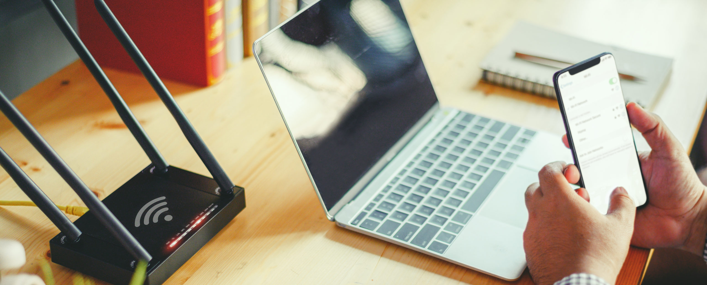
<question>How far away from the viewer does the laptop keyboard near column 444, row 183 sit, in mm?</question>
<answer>781 millimetres</answer>
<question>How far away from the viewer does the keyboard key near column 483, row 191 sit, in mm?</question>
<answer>773 millimetres</answer>
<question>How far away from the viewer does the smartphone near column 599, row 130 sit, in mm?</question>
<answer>724 millimetres</answer>
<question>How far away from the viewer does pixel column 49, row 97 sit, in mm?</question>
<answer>907 millimetres</answer>
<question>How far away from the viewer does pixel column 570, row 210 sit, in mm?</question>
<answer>664 millimetres</answer>
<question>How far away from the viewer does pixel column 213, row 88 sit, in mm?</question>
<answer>957 millimetres</answer>
